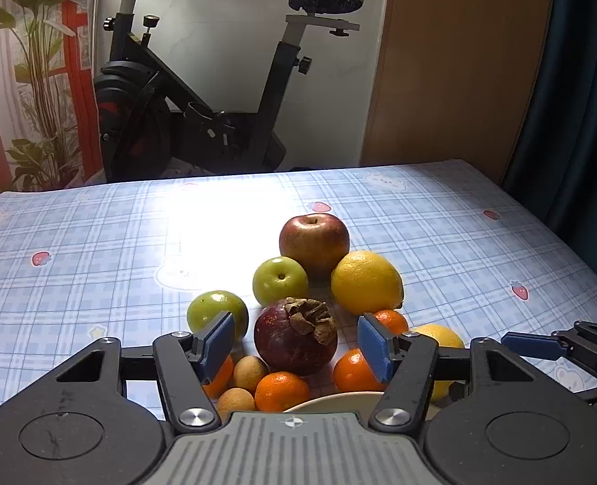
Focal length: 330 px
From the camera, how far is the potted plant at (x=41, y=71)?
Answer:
62.6 cm.
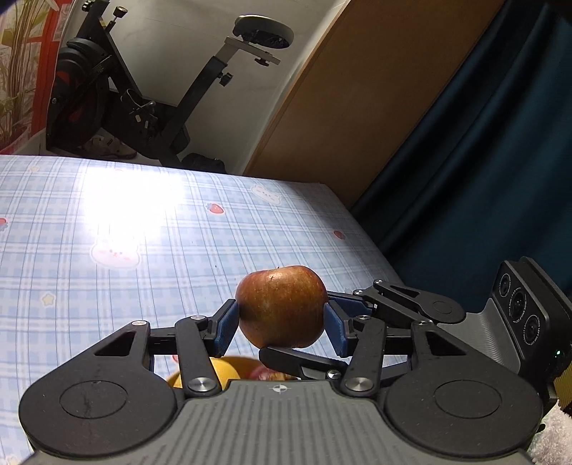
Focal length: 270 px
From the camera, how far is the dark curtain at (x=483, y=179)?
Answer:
45.5 cm.
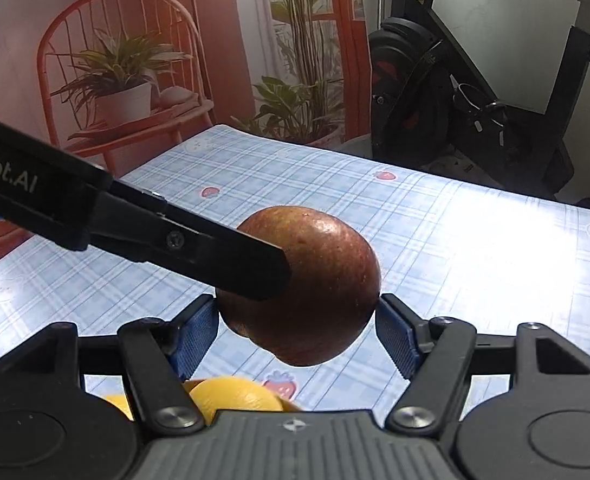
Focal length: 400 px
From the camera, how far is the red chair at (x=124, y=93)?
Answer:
87.1 cm.
